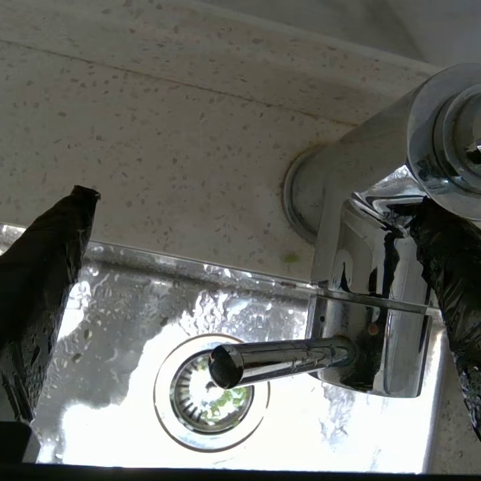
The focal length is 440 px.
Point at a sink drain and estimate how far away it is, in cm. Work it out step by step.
Position in the image: (210, 415)
Opposite edges: (177, 347), (239, 442)
Apparent size = sqrt((239 - 177)^2 + (442 - 347)^2) = 113 px
Actual size ≈ 11.7 cm
Distance from the camera = focal length * actual size / apparent size = 440 * 11.7 / 113 = 45.6 cm
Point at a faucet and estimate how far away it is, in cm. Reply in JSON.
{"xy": [459, 147], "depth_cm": 12.6}
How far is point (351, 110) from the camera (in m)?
0.235
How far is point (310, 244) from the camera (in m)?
0.245
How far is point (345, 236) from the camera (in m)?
0.172
